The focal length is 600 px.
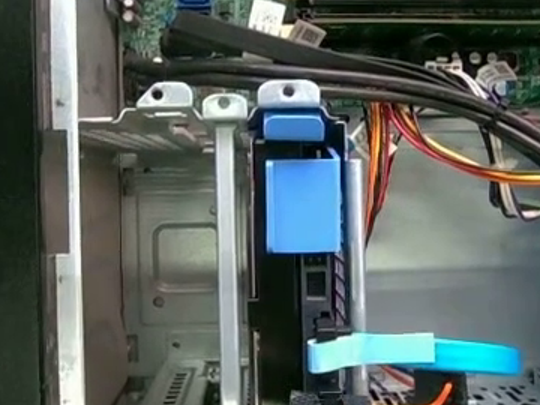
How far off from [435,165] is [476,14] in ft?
0.271

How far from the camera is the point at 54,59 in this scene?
0.153 meters

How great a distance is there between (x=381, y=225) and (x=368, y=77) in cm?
11.0

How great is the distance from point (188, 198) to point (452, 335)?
162 mm

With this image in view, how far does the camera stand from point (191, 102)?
0.535 feet

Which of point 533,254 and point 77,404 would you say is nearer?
point 77,404

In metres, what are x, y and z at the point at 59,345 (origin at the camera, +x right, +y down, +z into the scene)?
(-0.054, 0.037, 0.155)

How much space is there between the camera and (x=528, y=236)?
32.6 centimetres

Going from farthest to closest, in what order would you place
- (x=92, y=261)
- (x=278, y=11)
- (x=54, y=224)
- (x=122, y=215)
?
(x=122, y=215), (x=92, y=261), (x=278, y=11), (x=54, y=224)

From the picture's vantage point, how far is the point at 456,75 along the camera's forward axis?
0.898 ft

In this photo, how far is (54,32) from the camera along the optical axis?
0.500 ft

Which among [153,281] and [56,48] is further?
[153,281]

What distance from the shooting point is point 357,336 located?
161 millimetres

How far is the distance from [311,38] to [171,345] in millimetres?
176

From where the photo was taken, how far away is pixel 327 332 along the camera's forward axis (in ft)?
0.573

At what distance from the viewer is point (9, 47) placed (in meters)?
0.146

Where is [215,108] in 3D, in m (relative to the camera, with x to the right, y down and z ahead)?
(-0.015, -0.026, 0.163)
